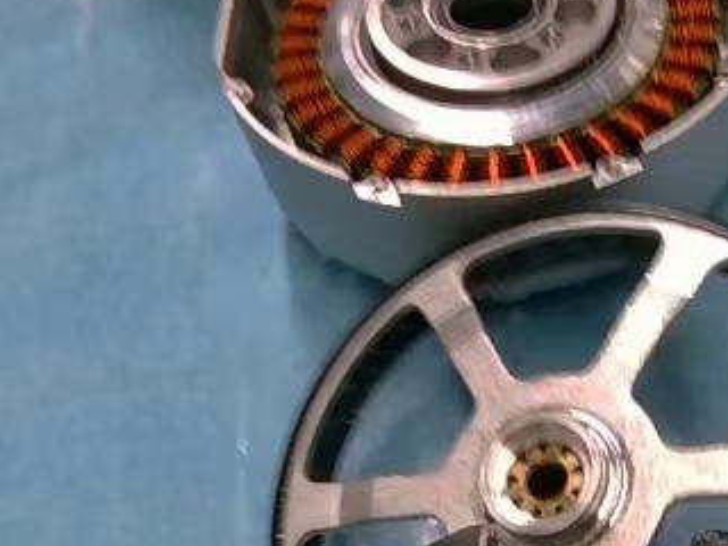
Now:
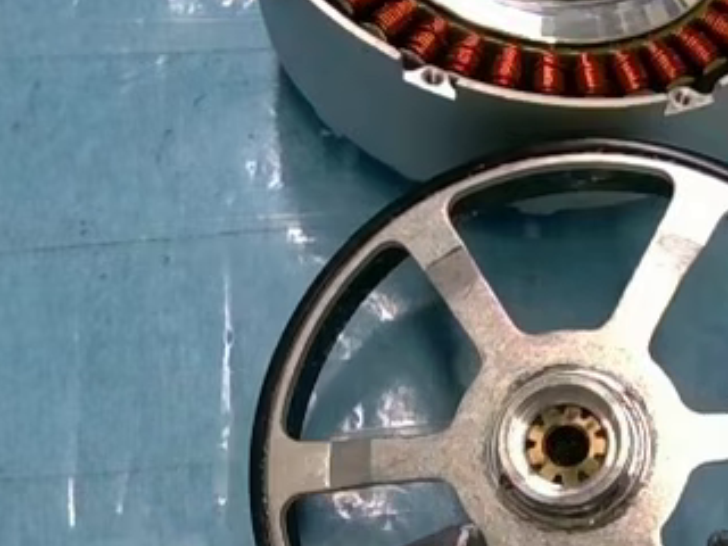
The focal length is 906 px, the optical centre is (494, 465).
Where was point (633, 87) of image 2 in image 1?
[574, 168]
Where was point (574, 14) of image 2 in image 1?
[516, 118]
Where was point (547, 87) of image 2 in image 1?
[493, 181]
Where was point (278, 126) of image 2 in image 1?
[289, 262]
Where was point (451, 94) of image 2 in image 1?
[397, 202]
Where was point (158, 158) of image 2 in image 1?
[186, 302]
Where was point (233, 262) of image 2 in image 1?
[247, 382]
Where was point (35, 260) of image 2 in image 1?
[84, 401]
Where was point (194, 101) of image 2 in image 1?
[216, 251]
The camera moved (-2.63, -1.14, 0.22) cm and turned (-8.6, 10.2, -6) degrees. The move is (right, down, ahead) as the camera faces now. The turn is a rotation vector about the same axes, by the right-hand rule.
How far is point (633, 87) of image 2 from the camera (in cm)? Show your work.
In image 1: (574, 168)
Lens distortion: small
Corrected for the turn = (574, 168) rotated by (8.6, -10.2, 6) degrees = (452, 12)
Disparity in x = 452 - 633 = -181 px
Pixels from centre = 452 - 494 = -42 px
Depth = (focal length * move right - pixels from centre * move ahead) / disparity = (906 * (-2.63) - (-42) * 0.22) / (-181) = (-2382.78 - (-9.24)) / (-181) = -2373.54 / (-181) = 13.1 cm
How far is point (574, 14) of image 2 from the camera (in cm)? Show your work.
In image 1: (516, 118)
Lens distortion: small
Corrected for the turn = (516, 118) rotated by (8.6, -10.2, 6) degrees = (396, -57)
Disparity in x = 396 - 574 = -178 px
Pixels from centre = 396 - 494 = -98 px
Depth = (focal length * move right - pixels from centre * move ahead) / disparity = (906 * (-2.63) - (-98) * 0.22) / (-178) = (-2382.78 - (-21.56)) / (-178) = -2361.22 / (-178) = 13.3 cm
